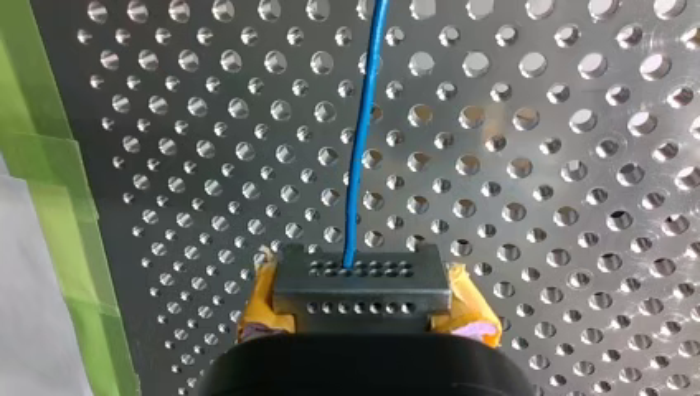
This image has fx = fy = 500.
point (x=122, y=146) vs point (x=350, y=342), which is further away Point (x=122, y=146)
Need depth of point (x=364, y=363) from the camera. Approx. 79 mm
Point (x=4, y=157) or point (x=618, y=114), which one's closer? Point (x=618, y=114)
